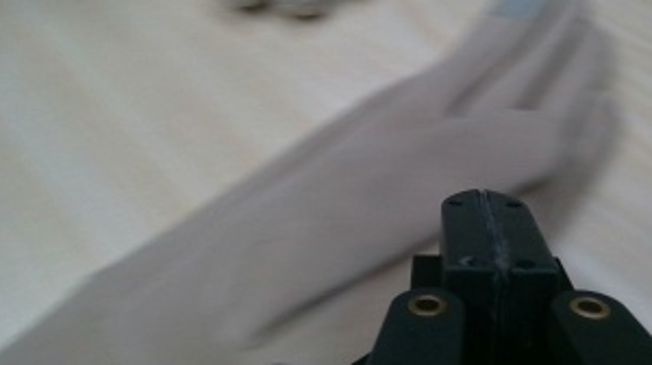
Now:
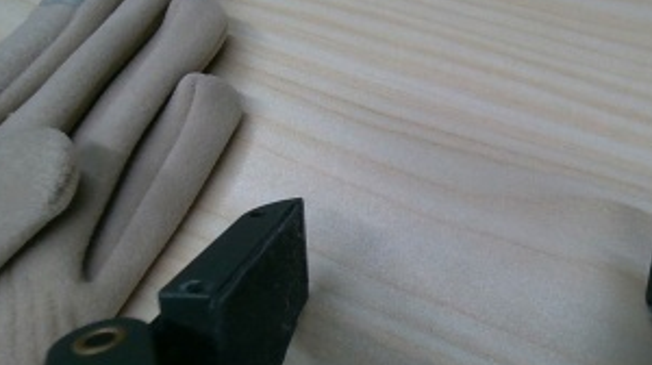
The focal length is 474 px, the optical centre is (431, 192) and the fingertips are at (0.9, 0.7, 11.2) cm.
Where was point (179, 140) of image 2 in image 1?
[595, 136]
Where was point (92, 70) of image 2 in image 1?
[536, 72]
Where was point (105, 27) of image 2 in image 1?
[546, 42]
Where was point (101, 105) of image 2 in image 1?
[545, 100]
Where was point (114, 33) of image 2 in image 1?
[553, 48]
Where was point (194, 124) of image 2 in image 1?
[603, 129]
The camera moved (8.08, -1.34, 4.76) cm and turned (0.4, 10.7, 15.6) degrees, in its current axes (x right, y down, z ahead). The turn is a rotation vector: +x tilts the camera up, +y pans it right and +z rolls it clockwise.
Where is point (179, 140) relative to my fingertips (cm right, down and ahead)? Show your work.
Match in image 1: (595, 136)
Lens distortion: small
Without the rotation = (595, 136) rotated by (-0.4, -10.7, -15.6) degrees = (482, 113)
Shift in x = 482 - 179 = 303 px
Pixels from centre = 482 - 431 = 51 px
Depth = (focal length × move right - pixels from centre × move ahead) / shift = (474 × 8.08 - 51 × 4.76) / 303 = (3829.92 - 242.76) / 303 = 3587.16 / 303 = 11.8 cm
Right of the camera = (x - centre x) × depth / focal length = (179 - 431) × 11.8 / 474 = -6.3 cm
Down from the camera = (y - centre y) × depth / focal length = (140 - 192) × 11.8 / 474 = -1.3 cm
From the fingertips = (right, down, depth) - fingertips = (-6.3, -1.3, 11.8) - (0.9, 0.7, 11.2) = (-7.2, -2.0, 0.6) cm
Between the fingers? no
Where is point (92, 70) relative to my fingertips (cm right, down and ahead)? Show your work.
Match in image 1: (536, 72)
Lens distortion: small
Without the rotation = (536, 72) rotated by (-0.4, -10.7, -15.6) degrees = (412, 66)
Shift in x = 412 - 92 = 320 px
Pixels from centre = 412 - 431 = -19 px
Depth = (focal length × move right - pixels from centre × move ahead) / shift = (474 × 8.08 - (-19) × 4.76) / 320 = (3829.92 - (-90.44)) / 320 = 3920.36 / 320 = 12.3 cm
Right of the camera = (x - centre x) × depth / focal length = (92 - 431) × 12.3 / 474 = -8.8 cm
Down from the camera = (y - centre y) × depth / focal length = (70 - 192) × 12.3 / 474 = -3.2 cm
From the fingertips = (right, down, depth) - fingertips = (-8.8, -3.2, 12.3) - (0.9, 0.7, 11.2) = (-9.7, -3.9, 1.1) cm
Between the fingers? no
